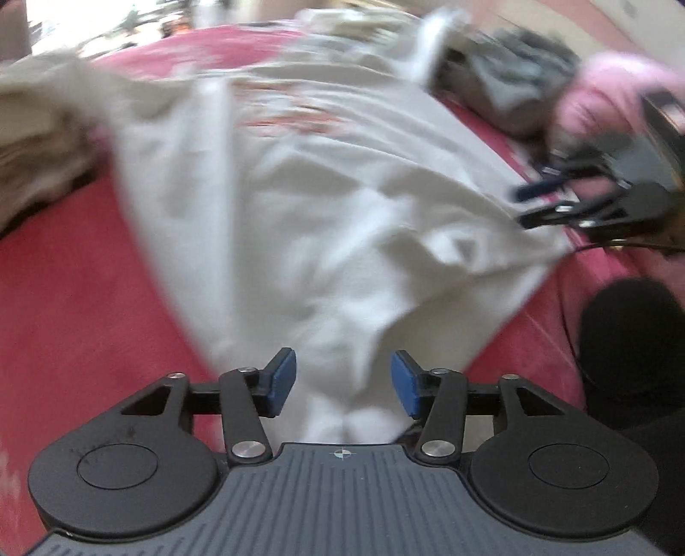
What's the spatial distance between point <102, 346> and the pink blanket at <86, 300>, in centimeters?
4.4 centimeters
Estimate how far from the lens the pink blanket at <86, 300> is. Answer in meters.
0.190 meters
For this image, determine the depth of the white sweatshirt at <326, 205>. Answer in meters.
0.294 meters
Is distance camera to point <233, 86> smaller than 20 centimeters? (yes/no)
no
